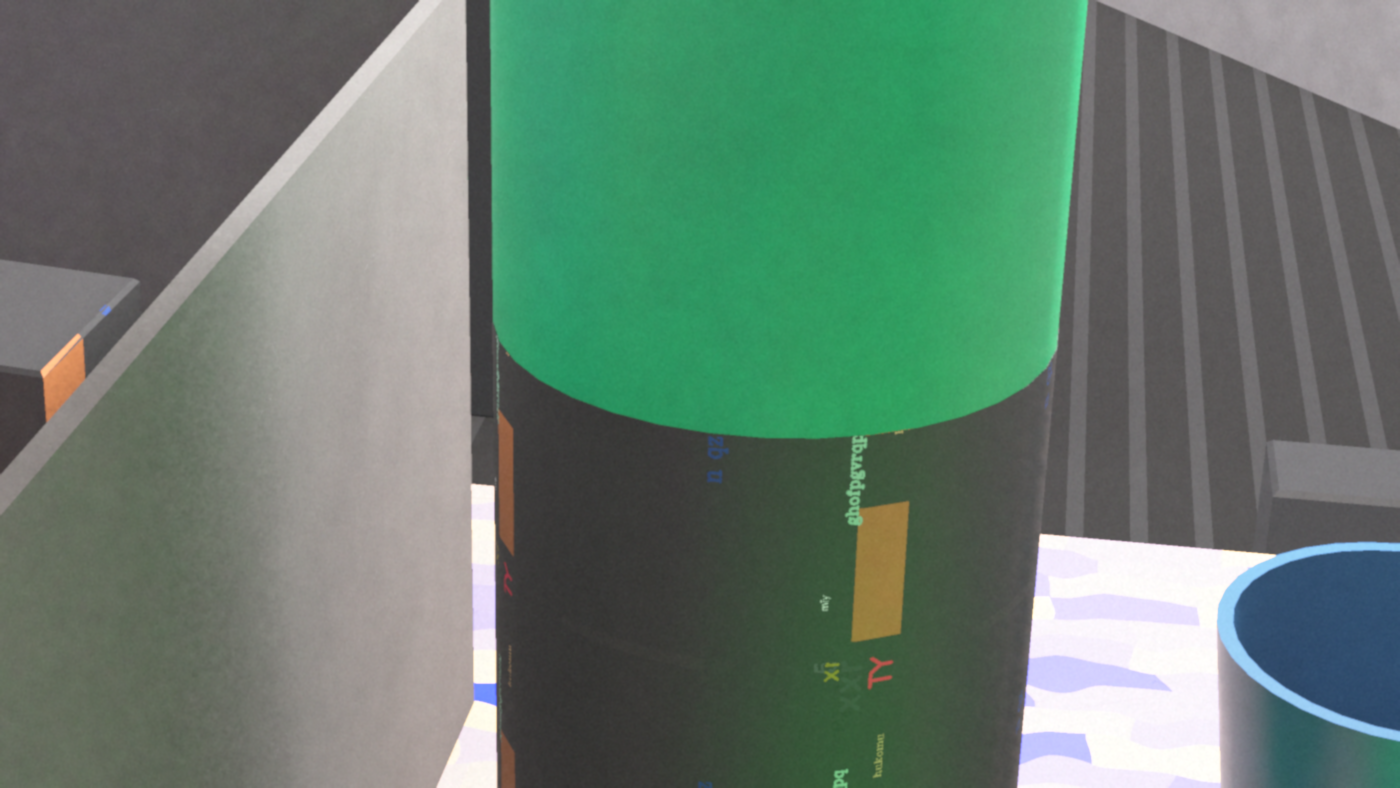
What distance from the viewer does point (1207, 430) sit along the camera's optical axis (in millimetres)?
2559

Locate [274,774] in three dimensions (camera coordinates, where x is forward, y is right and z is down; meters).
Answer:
(0.442, -0.071, 0.064)

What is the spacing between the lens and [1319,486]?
178.5 centimetres

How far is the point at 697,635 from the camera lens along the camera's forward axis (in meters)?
0.388

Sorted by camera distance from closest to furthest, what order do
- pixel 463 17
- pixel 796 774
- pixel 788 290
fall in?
pixel 788 290 → pixel 796 774 → pixel 463 17

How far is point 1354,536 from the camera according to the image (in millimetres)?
1782

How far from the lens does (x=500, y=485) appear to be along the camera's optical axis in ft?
1.350

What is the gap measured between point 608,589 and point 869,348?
56 mm

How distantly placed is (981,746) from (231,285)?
0.136 meters

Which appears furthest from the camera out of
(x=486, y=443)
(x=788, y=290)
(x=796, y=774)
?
(x=486, y=443)

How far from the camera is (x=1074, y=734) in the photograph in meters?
0.594

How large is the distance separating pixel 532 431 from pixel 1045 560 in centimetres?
29.8

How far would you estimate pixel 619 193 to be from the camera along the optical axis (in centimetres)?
36.5

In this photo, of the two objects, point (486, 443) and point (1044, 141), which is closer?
point (1044, 141)

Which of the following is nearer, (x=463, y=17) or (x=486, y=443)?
(x=463, y=17)

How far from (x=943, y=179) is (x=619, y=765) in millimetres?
106

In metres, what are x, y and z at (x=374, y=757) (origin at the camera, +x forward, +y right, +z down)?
(0.510, -0.063, 0.070)

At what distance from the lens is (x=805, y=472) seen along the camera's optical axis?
37.6 cm

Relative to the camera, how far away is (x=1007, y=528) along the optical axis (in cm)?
39.9

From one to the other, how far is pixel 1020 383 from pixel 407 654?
18.4cm

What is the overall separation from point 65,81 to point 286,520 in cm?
15.4

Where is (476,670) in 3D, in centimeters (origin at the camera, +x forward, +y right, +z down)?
(61.3, -5.2, 6.4)

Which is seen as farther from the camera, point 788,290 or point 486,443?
point 486,443
